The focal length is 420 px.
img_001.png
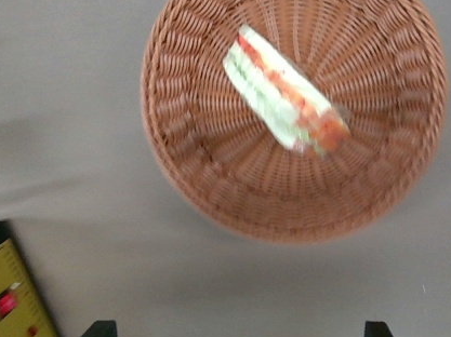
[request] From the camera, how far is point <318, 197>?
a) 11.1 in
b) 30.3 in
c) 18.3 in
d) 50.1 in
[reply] c
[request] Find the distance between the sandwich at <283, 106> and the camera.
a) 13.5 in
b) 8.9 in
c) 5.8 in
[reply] a
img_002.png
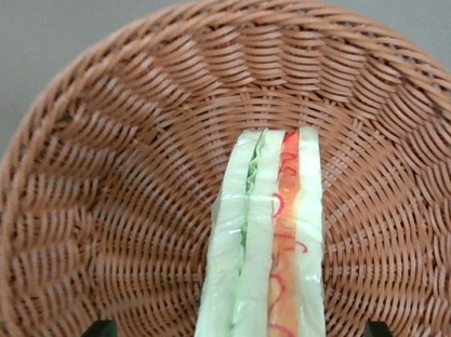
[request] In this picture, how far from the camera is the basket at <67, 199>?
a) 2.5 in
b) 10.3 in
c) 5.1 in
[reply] b
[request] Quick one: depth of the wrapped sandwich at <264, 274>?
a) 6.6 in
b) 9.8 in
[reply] a
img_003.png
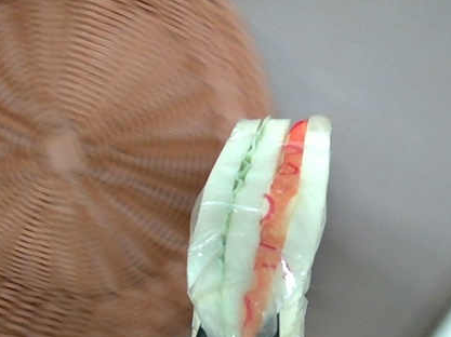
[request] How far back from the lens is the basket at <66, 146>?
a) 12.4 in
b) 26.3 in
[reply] a
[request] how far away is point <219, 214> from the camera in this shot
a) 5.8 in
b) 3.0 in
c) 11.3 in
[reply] a
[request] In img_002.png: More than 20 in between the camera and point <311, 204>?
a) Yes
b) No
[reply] b
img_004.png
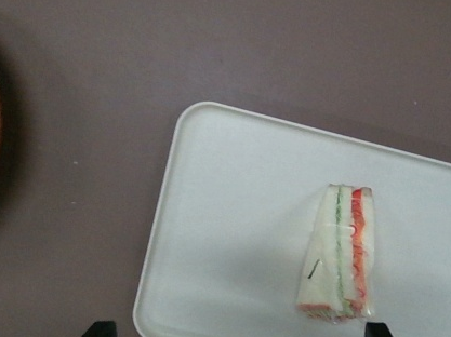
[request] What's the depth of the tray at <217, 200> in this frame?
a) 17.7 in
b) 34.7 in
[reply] a
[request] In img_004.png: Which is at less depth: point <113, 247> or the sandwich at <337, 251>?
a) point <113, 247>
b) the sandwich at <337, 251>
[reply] b
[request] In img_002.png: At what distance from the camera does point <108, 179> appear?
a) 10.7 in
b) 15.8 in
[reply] a
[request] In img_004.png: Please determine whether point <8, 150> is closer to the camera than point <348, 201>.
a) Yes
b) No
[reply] b
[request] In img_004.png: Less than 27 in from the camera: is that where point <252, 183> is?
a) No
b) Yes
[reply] b
